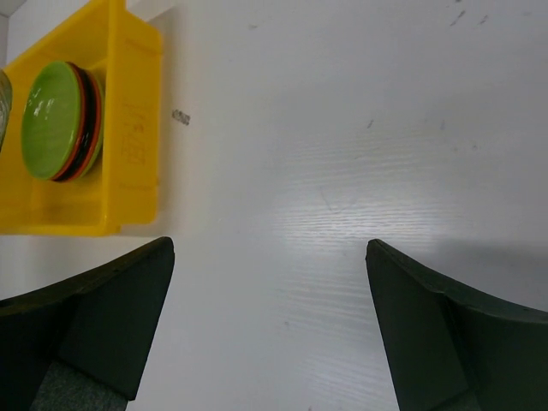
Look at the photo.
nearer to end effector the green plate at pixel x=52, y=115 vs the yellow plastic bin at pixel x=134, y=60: The yellow plastic bin
